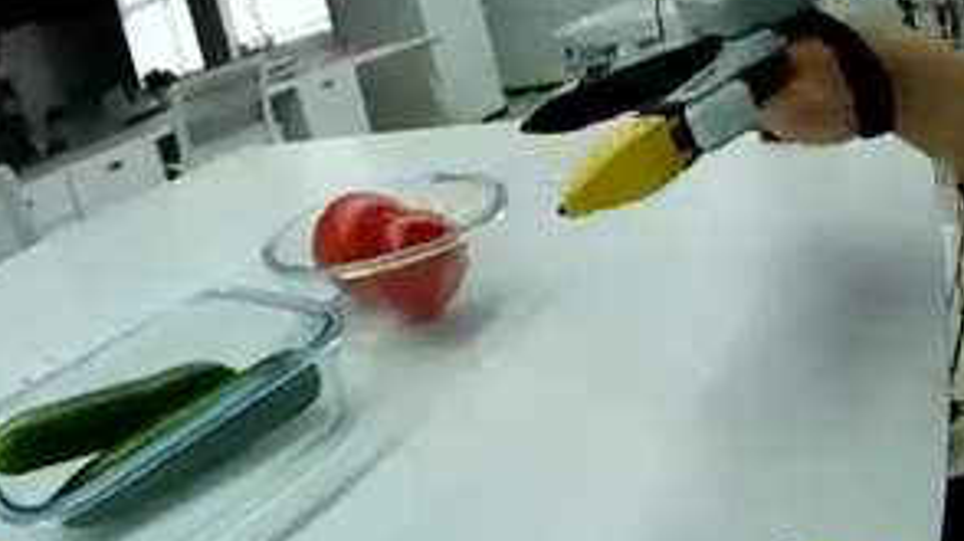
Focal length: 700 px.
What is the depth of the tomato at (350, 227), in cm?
47.8
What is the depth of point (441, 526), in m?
0.262
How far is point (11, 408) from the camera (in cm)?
33.5
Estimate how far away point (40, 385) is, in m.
0.352
